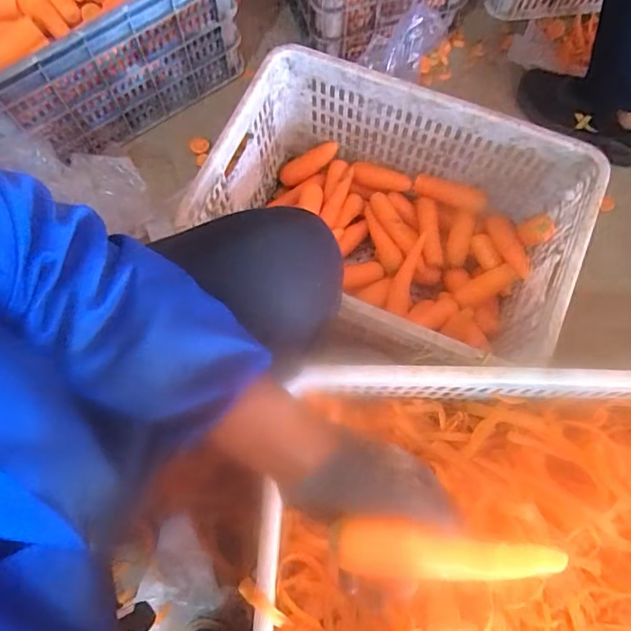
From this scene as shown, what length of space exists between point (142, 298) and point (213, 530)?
21.56 inches

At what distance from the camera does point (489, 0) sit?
106.4cm

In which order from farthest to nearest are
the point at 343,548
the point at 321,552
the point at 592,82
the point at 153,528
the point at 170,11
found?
the point at 592,82, the point at 170,11, the point at 153,528, the point at 321,552, the point at 343,548

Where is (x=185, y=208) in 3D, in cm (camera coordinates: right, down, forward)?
(-18.5, -15.1, 69.2)

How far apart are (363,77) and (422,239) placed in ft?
0.903

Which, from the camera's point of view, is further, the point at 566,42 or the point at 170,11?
the point at 566,42

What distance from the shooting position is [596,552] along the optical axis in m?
0.585

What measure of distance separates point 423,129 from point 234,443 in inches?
24.33

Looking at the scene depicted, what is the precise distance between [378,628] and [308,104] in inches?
29.88

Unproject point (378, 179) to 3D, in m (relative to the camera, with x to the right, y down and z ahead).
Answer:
(0.115, -0.246, 0.884)

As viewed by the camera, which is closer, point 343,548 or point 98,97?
point 343,548

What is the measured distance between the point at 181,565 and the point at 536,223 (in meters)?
0.772

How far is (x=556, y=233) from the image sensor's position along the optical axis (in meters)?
0.730

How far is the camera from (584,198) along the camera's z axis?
69.3 centimetres

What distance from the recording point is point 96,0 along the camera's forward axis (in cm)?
85.9

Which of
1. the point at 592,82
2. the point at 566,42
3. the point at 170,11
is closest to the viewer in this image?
the point at 170,11

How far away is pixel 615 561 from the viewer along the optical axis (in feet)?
1.919

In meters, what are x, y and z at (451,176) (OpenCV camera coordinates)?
(0.236, -0.240, 0.846)

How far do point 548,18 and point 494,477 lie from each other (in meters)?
1.014

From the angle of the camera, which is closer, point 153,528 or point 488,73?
point 153,528

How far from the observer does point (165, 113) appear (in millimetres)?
1016

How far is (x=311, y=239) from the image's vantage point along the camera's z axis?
441mm

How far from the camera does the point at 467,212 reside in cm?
83.6
